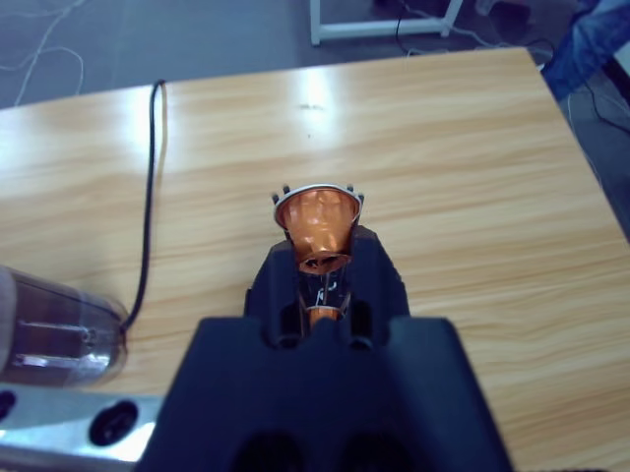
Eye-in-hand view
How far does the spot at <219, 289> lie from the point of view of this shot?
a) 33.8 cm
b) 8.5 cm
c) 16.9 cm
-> a
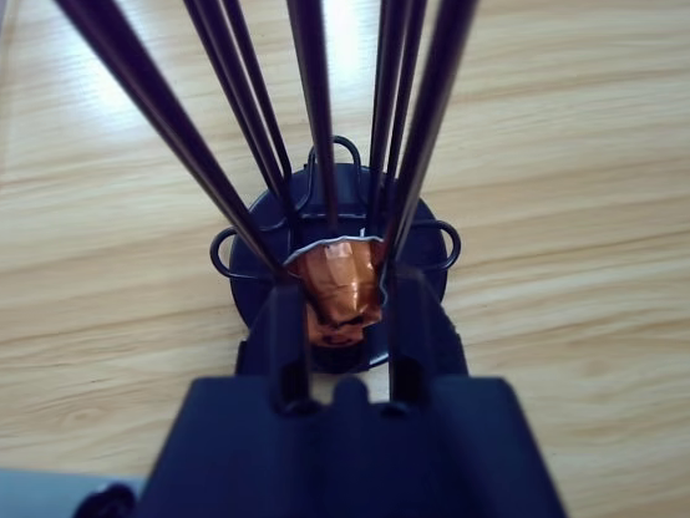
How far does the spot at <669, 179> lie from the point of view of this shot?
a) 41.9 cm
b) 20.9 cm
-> b
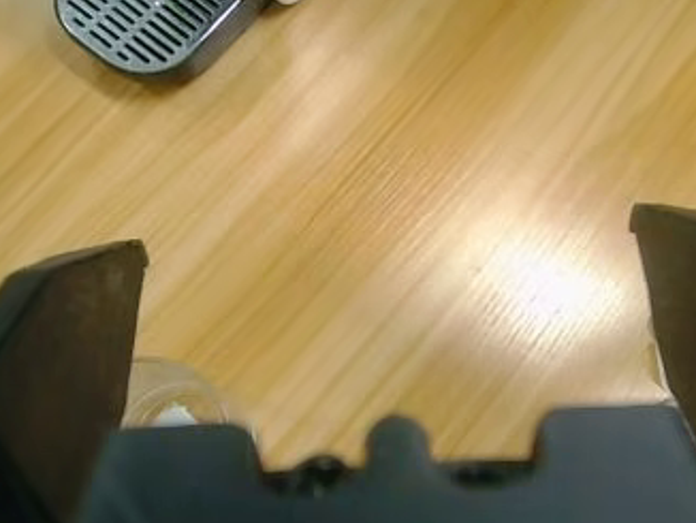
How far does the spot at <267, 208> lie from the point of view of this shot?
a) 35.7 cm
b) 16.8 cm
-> a
